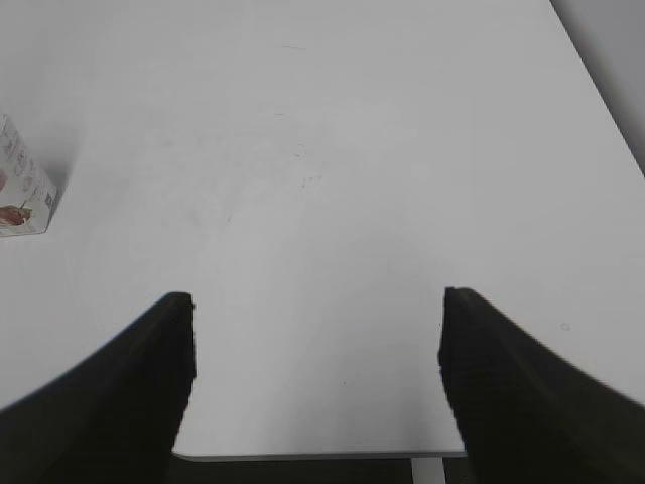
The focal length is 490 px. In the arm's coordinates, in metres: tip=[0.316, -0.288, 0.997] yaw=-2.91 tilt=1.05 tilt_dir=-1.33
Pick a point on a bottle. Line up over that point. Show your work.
Bottle: pixel (21, 192)
Where the gripper would land: (320, 479)
Gap right in the image ≈ -0.226 m
Gap up in the image ≈ 0.196 m
Image right, in the arm's axes = (cos(yaw), sin(yaw)) = (cos(-2.91), sin(-2.91)) = (-0.973, -0.230)
Image up, in the arm's axes = (-sin(yaw), cos(yaw)) = (0.230, -0.973)
Move = gap right × image right + gap up × image up = -0.226 × (-0.973, -0.230) + 0.196 × (0.230, -0.973) = (0.265, -0.139) m
Goal = tip + move = (0.316, -0.288) + (0.265, -0.139) = (0.581, -0.427) m
Length of the move = √(0.265² + (-0.139)²) = 0.299 m
Lined up to begin with (within 0.02 m)? 0.299 ≥ 0.02, so no
